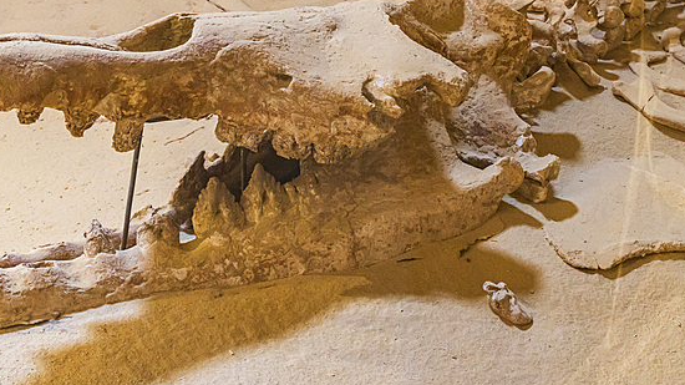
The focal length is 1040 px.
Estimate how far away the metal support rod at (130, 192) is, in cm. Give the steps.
Endpoints: (138, 139), (123, 249)
Real size ~ 25.7 cm
Size in pixels = sqrt((138 - 123)**2 + (249 - 139)**2) = 111 px
Depth = focal length * real size / size in pixels = 1040 * 25.7 / 111 = 240.8 cm
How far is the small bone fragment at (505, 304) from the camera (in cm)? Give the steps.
Endpoints: (485, 281), (523, 326)
Real size ~ 13.0 cm
Size in pixels = sqrt((523 - 485)**2 + (326 - 281)**2) = 59 px
Depth = focal length * real size / size in pixels = 1040 * 13.0 / 59 = 229.2 cm
